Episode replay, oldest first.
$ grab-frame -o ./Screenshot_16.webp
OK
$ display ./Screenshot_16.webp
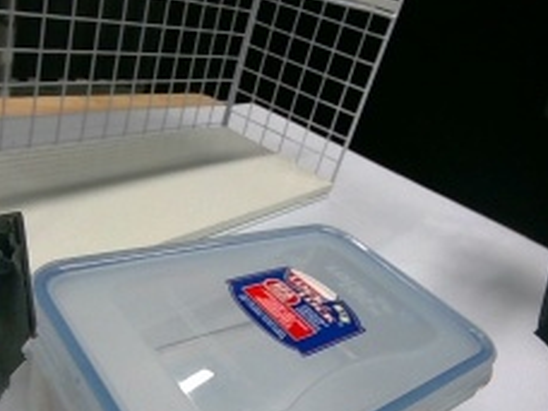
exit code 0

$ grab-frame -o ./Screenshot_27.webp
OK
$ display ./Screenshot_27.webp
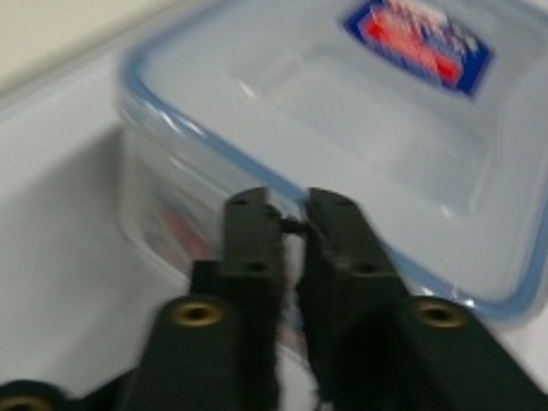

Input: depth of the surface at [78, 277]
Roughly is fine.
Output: ~17 cm
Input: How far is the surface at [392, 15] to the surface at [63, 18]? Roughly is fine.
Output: ~14 cm
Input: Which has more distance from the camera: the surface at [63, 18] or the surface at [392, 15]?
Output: the surface at [63, 18]
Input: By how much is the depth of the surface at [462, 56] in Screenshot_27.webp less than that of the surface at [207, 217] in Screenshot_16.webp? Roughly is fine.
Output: 21 cm
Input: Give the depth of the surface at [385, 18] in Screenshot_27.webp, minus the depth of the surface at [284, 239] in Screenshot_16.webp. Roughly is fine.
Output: -9 cm
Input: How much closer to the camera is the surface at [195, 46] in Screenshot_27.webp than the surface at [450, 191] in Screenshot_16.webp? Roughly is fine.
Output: 97 cm
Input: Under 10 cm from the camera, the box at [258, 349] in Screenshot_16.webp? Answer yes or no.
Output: no
